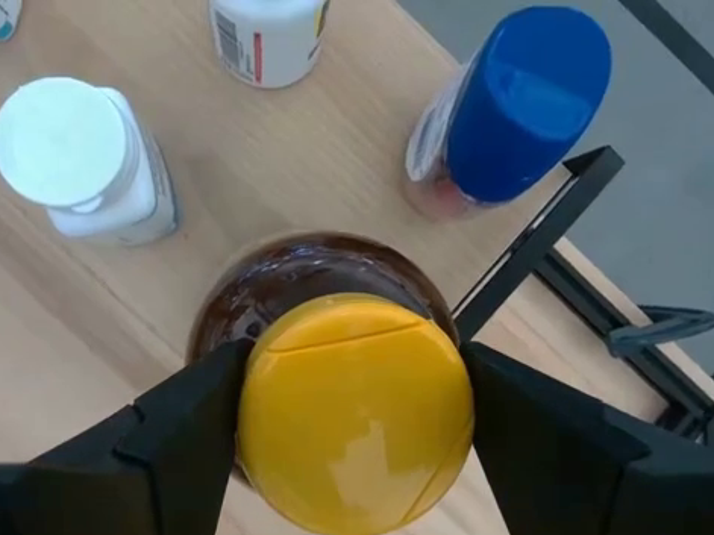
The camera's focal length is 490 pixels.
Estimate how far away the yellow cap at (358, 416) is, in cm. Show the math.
Physical span ≈ 4.6 cm
Endpoints: (244, 394), (471, 439)
Span in pixels = sqrt((471 - 244)^2 + (439 - 394)^2) = 231 px
Distance from the camera = focal length * physical span / span in pixels = 490 * 4.6 / 231 = 9.8 cm
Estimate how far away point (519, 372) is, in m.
0.088
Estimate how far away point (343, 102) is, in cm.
23.9
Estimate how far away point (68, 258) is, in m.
0.368
